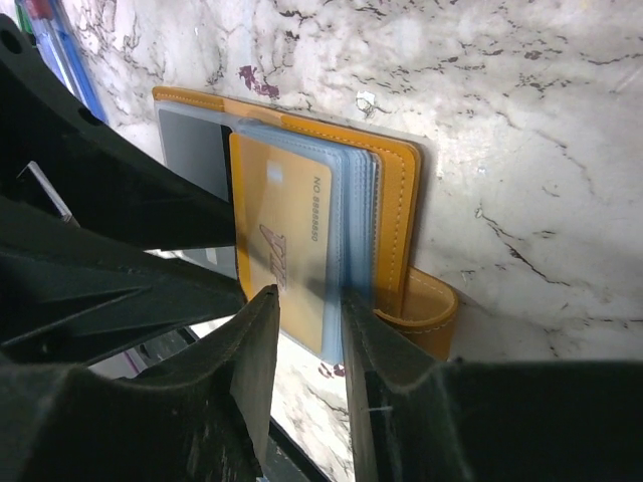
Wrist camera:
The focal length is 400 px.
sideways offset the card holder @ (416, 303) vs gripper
Right 3.7 cm.
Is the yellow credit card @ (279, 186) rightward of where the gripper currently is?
No.
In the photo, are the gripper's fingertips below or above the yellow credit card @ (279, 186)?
Below.
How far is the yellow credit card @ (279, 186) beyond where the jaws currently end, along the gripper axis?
~3.0 cm.
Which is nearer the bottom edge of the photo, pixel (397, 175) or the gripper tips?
The gripper tips.
